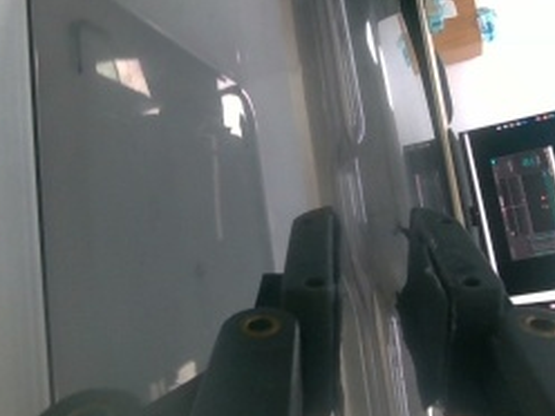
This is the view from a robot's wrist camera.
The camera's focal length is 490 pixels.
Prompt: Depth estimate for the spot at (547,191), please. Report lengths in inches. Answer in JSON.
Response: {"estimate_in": 61.1}

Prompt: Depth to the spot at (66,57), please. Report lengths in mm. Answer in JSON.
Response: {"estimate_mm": 176}

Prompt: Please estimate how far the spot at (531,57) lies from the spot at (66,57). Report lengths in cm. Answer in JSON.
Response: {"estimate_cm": 424.2}

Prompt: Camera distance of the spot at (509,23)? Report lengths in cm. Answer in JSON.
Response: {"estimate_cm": 373.7}

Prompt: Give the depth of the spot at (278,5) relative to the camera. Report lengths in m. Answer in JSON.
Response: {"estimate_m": 0.390}

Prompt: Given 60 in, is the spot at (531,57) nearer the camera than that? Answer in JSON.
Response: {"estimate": false}

